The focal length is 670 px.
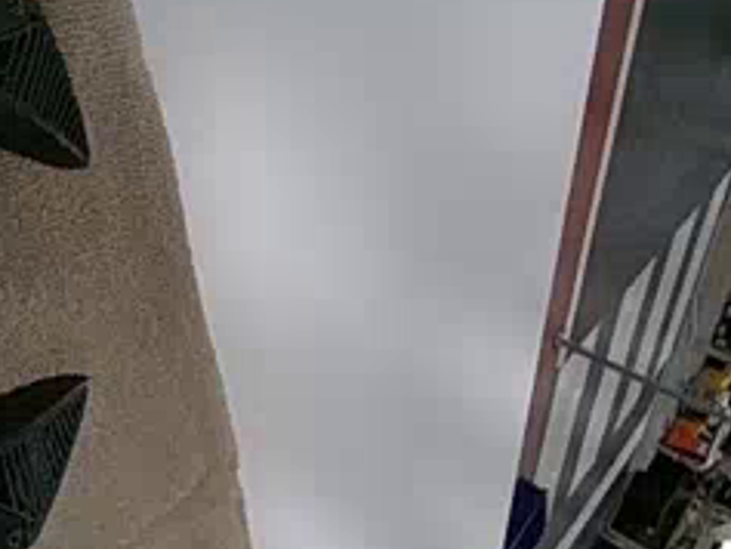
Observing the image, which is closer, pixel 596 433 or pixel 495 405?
pixel 495 405

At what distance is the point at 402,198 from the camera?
38.2cm

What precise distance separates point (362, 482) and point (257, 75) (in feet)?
1.076

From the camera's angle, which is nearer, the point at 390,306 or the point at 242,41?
the point at 242,41

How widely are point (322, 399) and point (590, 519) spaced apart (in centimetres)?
718.4

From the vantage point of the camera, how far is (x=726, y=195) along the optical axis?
6174mm

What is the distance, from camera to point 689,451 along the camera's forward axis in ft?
24.447

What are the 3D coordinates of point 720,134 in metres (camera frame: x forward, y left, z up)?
(5.071, -2.619, 1.041)

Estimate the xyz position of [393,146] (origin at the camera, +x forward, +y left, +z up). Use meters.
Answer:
(0.354, -0.014, 0.068)

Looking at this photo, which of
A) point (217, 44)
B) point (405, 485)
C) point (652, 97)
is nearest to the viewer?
point (217, 44)

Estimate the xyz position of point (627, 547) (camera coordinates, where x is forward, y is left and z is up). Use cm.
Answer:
(739.4, -283.4, -296.7)

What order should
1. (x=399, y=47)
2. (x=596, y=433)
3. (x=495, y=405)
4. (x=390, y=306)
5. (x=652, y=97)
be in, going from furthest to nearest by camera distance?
(x=596, y=433) → (x=652, y=97) → (x=495, y=405) → (x=390, y=306) → (x=399, y=47)

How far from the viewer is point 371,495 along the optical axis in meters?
0.514

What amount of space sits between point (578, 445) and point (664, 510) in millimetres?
3305

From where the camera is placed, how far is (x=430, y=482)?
598 millimetres

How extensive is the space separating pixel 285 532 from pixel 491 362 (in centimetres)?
24.5

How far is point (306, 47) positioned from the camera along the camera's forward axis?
0.278 metres

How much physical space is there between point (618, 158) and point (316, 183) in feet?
11.073

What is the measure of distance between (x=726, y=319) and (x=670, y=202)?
4.761 meters

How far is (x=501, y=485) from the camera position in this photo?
0.770 meters

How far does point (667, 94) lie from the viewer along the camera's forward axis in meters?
3.630

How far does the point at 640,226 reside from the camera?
419.8cm

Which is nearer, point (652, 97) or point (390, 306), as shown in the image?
point (390, 306)
